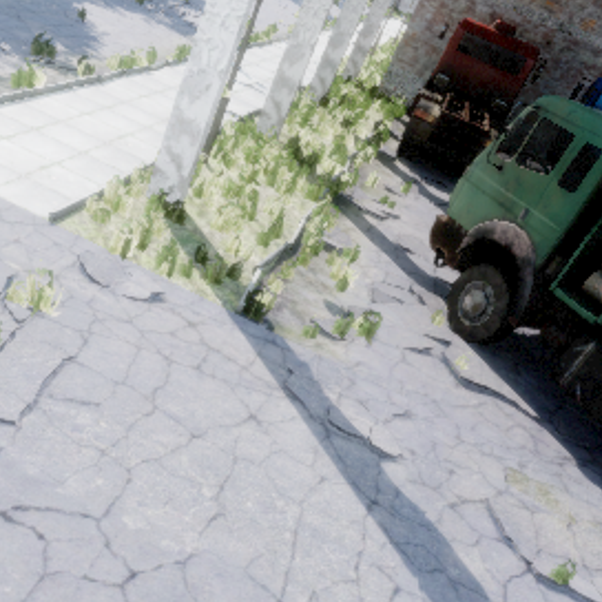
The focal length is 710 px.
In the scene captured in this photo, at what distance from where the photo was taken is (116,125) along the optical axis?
14672 mm

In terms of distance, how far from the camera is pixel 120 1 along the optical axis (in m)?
27.0

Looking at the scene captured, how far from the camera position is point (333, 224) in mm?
14198

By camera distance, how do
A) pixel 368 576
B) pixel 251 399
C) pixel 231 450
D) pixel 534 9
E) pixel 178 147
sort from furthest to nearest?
pixel 534 9 > pixel 178 147 > pixel 251 399 > pixel 231 450 > pixel 368 576

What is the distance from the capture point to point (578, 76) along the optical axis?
97.3ft

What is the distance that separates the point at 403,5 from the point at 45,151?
82.5 meters

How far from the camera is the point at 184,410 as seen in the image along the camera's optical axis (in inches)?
292

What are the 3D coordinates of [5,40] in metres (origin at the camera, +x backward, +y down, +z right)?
(-16.48, -5.97, -6.95)

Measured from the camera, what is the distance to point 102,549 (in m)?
5.35

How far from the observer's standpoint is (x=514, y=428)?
10272 mm

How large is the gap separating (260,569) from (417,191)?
14.9m

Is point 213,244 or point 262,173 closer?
point 213,244

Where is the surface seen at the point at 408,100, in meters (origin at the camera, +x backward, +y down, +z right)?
(-30.98, -7.84, 4.01)

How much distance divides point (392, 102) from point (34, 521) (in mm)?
24801

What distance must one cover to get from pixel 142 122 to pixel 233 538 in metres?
11.5

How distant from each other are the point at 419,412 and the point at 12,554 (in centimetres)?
590

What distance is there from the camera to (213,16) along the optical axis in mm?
10932

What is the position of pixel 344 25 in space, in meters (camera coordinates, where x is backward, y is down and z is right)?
(-23.07, -8.11, 1.06)

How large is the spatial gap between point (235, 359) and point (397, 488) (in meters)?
2.46

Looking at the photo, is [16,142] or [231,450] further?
[16,142]

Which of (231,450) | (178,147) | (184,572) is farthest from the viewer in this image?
(178,147)

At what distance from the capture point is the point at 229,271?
34.7ft
